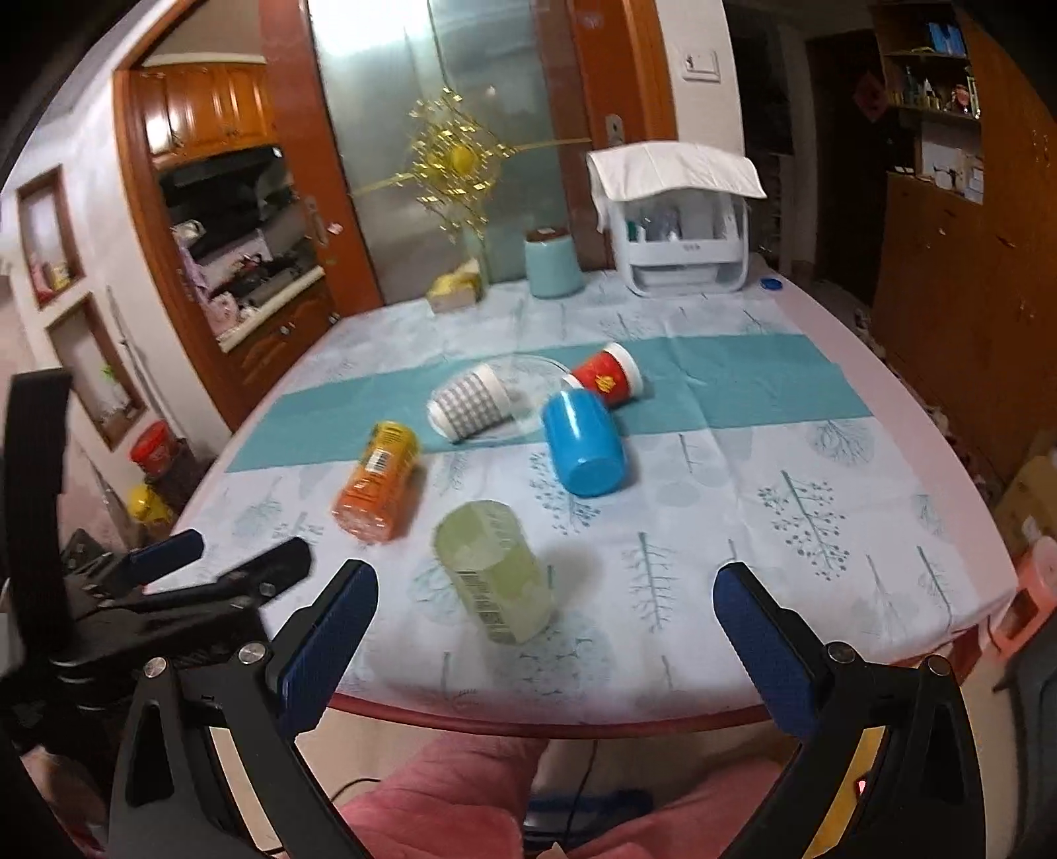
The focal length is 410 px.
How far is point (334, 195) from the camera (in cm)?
78.7
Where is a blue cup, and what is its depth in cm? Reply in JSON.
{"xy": [588, 457], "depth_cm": 36.9}
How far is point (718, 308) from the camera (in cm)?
68.4
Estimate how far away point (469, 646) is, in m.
0.303
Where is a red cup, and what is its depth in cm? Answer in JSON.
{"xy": [611, 374], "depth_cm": 46.6}
